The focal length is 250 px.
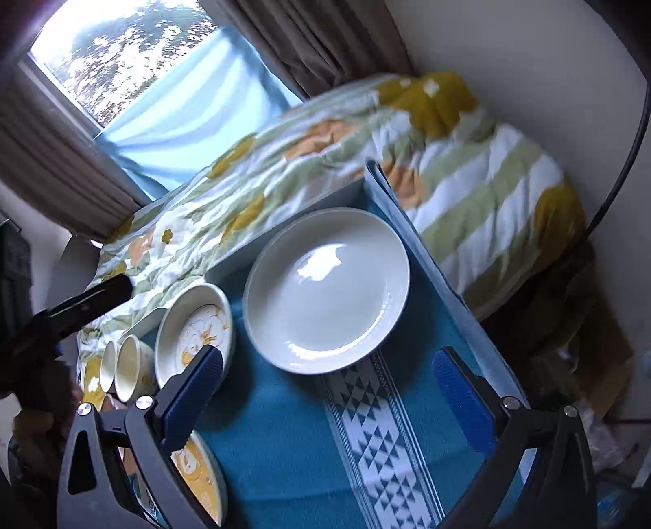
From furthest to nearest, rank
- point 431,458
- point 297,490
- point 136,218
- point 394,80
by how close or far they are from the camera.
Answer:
point 136,218 → point 394,80 → point 297,490 → point 431,458

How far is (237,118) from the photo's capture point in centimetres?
110.2

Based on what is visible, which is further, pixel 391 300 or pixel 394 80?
pixel 394 80

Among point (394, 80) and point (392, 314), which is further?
point (394, 80)

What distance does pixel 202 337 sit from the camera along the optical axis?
0.315 meters

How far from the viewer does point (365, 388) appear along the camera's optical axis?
20.9 cm

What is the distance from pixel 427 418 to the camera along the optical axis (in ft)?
0.570

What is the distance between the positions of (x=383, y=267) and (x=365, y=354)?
8.5cm

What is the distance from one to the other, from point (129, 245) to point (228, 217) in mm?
767

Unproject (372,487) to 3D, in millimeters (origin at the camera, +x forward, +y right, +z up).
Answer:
(159, 41, -185)

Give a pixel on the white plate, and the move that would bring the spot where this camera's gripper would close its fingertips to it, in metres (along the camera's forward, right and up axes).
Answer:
(326, 289), offset (0.141, -0.001, 0.024)

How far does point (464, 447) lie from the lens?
14.7 cm

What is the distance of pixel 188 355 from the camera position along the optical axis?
1.026 ft

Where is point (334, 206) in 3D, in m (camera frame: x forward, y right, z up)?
(0.297, 0.010, 0.087)

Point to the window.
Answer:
(122, 61)

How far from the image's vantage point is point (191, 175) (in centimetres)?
124.1

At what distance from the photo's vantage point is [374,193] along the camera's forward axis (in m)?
0.250

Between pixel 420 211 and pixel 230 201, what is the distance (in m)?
0.628

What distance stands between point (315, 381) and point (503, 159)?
0.613 meters
